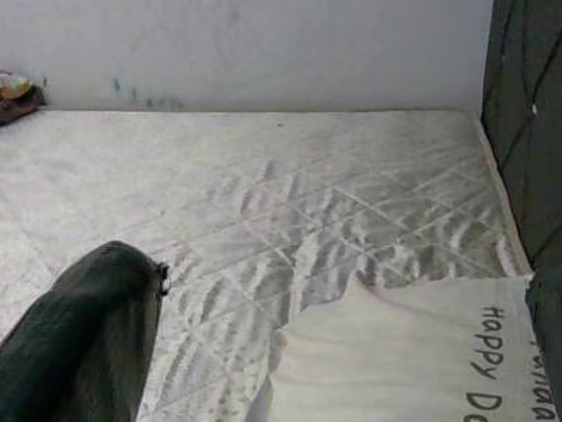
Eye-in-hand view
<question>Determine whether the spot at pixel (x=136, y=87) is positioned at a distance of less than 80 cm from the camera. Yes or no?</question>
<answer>no</answer>
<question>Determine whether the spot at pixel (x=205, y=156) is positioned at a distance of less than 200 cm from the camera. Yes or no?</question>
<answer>yes</answer>
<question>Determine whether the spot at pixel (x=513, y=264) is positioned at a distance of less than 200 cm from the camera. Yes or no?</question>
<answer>yes</answer>
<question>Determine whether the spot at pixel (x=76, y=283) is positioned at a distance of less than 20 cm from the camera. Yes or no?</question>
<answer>yes</answer>
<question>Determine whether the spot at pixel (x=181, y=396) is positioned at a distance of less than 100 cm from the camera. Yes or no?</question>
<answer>yes</answer>
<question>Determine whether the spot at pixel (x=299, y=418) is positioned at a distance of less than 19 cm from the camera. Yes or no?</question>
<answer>no</answer>
